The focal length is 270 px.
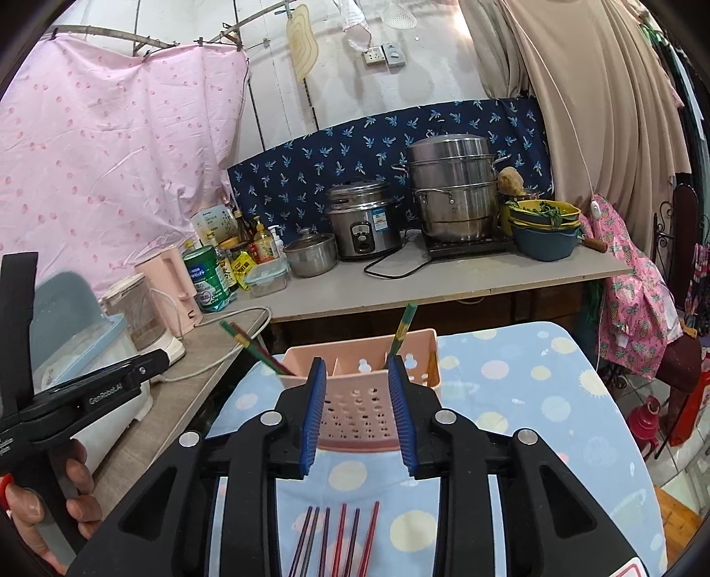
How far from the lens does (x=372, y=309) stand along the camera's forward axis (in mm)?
660

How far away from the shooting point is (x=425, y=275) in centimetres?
74.1

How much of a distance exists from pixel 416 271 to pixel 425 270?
25 mm

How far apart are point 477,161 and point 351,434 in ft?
2.445

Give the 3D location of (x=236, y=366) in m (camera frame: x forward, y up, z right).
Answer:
(0.647, -0.177, -0.311)

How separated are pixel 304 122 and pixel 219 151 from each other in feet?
1.367

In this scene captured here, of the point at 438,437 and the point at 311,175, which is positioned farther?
the point at 311,175

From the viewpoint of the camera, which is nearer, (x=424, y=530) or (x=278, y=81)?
(x=424, y=530)

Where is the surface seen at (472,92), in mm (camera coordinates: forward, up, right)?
(911, 941, 529)

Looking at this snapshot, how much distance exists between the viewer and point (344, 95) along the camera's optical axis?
3.293 ft

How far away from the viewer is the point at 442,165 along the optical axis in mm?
685

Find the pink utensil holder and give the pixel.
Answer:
[360,382]

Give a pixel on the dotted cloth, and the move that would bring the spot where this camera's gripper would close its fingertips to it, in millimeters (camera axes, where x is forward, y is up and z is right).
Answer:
(533, 400), offset (196, -114, 259)

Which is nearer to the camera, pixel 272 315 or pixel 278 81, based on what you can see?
pixel 272 315

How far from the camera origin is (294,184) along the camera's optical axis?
113.8 centimetres

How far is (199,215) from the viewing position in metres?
0.997

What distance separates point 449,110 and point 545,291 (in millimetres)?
791

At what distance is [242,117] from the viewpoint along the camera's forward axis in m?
1.087

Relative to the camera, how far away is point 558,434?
0.257 metres
